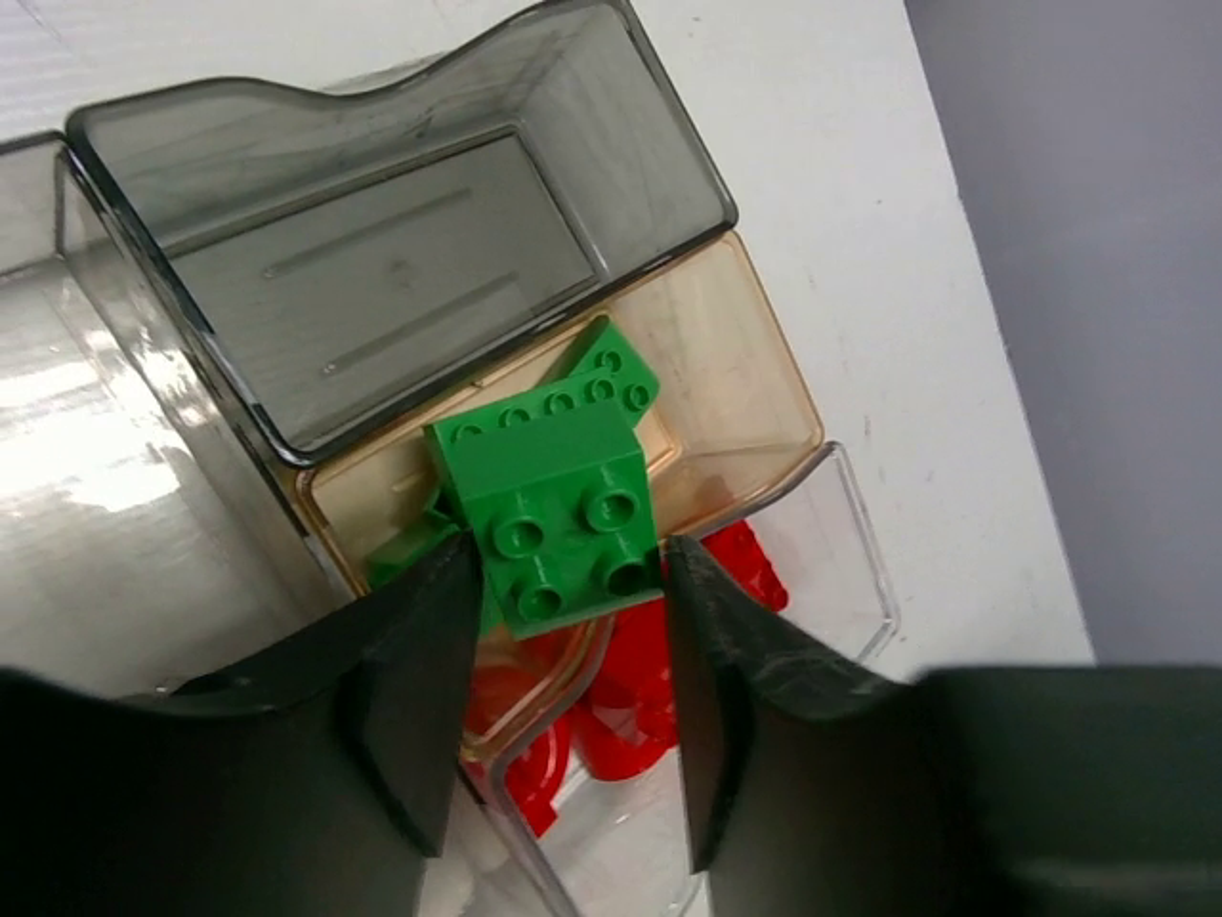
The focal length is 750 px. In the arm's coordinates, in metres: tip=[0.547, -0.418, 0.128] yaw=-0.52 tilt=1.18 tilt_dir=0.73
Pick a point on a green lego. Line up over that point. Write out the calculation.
Green lego: at (548, 491)
Where the gripper would land: (569, 550)
Error right in the picture ~ -0.009 m
Error up in the picture ~ 0.010 m
Picture right, in the arm's axes = (cos(yaw), sin(yaw)) = (cos(-0.52), sin(-0.52)) = (0.868, -0.497)
Picture up, in the arm's axes = (-sin(yaw), cos(yaw)) = (0.497, 0.868)
Move = error right * picture right + error up * picture up = -0.009 * (0.868, -0.497) + 0.010 * (0.497, 0.868) = (-0.003, 0.013) m
New position = tip + move = (0.547, -0.418) + (-0.003, 0.013) = (0.544, -0.405) m
Length of the move = sqrt((-0.003)**2 + 0.013**2) = 0.013 m
Already lined up (within 0.02 m)? 0.013 < 0.02, so yes
